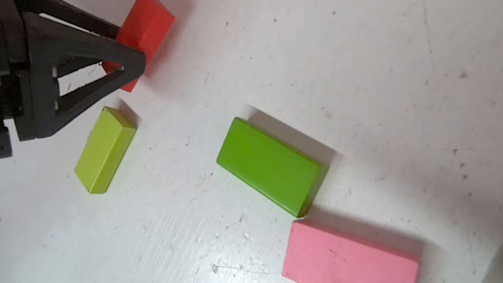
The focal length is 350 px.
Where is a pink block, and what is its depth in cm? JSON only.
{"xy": [341, 266], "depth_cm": 17.1}
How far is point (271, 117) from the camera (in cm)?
21.4
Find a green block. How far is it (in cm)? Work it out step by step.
Location: (261, 161)
Endpoints: (224, 143), (314, 193)
Span in pixels = sqrt((314 - 224)^2 + (193 - 143)^2) = 103 px
Physical span ≈ 6.1 cm
Depth = focal length * physical span / span in pixels = 350 * 6.1 / 103 = 20.7 cm
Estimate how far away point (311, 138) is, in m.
0.200
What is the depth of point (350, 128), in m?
0.189
